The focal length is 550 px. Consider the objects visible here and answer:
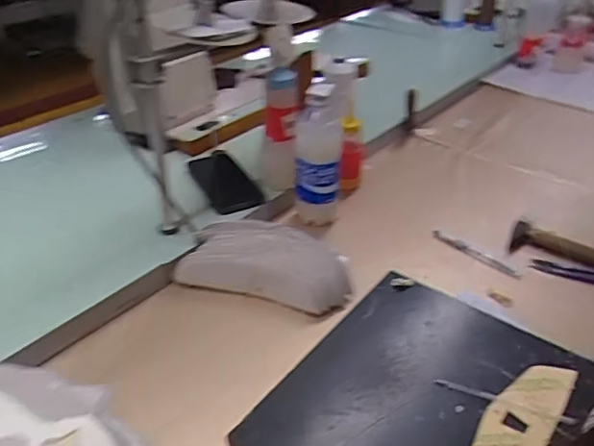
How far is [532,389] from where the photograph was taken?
539mm

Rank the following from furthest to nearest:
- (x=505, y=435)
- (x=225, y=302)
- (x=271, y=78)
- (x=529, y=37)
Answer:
(x=529, y=37) → (x=271, y=78) → (x=225, y=302) → (x=505, y=435)

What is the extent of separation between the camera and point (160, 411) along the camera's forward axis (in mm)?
560

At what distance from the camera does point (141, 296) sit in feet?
2.209

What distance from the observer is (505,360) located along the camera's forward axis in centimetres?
57.1

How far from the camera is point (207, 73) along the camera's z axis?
105.4cm

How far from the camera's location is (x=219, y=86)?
1.136 metres

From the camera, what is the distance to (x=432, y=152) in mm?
1025

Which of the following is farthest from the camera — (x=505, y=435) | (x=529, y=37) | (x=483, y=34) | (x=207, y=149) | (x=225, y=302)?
(x=483, y=34)

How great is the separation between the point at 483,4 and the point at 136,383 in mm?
1440

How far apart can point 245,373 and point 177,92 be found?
2.075 ft

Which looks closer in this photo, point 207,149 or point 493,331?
point 493,331

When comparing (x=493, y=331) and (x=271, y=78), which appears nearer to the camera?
(x=493, y=331)

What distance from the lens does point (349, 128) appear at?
2.779 ft

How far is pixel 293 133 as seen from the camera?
79.2 centimetres

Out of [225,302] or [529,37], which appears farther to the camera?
[529,37]

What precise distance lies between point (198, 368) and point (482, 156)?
0.672 meters

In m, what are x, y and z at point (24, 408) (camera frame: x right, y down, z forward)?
(-0.201, 0.137, 0.404)

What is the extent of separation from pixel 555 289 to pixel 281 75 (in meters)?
0.461

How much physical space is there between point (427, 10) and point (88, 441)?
1.528m

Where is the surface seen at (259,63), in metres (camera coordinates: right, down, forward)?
(-0.086, -0.359, 1.231)

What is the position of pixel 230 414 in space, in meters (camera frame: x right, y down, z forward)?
(-0.067, 0.192, 0.548)

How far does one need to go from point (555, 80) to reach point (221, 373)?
3.420 ft
